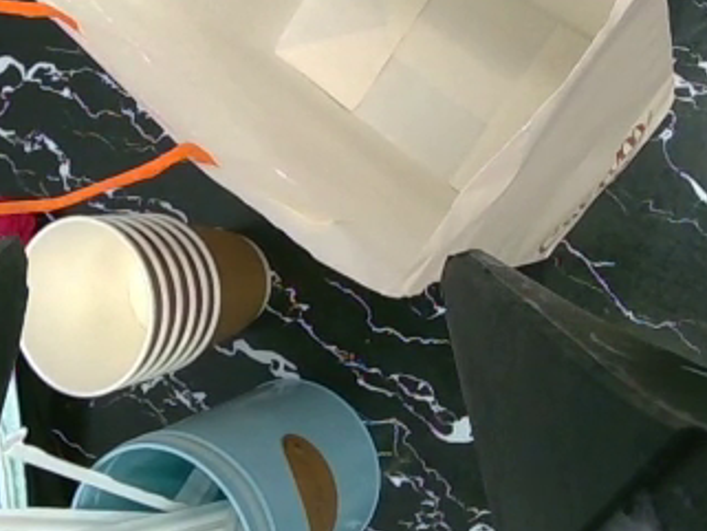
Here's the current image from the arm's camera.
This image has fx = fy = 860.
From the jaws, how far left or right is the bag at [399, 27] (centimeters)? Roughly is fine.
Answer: right: 9 centimeters
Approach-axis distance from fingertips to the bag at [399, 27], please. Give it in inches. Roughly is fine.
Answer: approximately 12 inches
